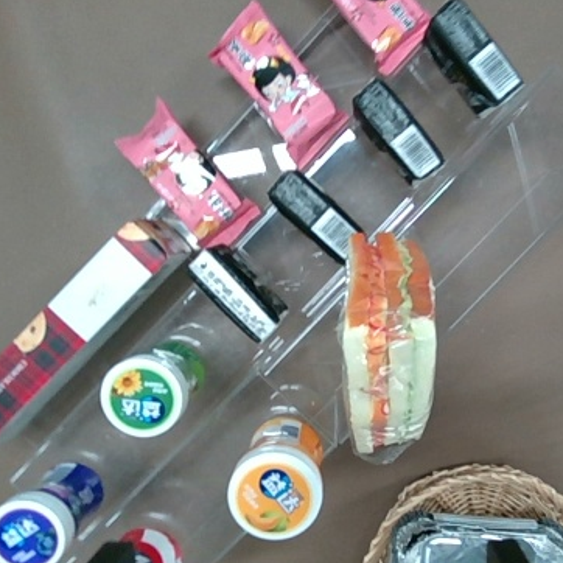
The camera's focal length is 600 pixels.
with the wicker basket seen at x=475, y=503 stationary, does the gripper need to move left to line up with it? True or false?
false
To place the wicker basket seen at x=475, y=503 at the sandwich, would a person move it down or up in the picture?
up
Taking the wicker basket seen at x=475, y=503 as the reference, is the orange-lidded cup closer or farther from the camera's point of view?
closer
